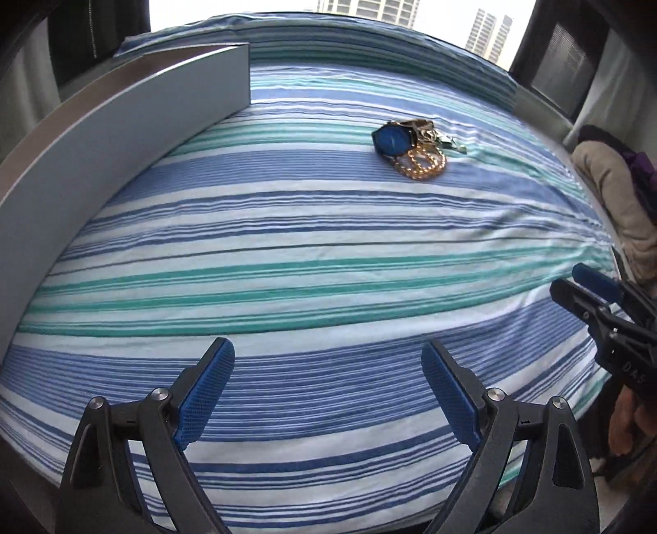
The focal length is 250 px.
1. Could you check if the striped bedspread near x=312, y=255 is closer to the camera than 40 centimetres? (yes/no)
Yes
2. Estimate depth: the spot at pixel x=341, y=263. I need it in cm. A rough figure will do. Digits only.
18
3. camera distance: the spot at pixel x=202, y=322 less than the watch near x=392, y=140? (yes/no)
Yes
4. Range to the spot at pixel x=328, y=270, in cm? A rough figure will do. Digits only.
17
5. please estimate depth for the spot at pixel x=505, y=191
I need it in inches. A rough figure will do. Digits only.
10
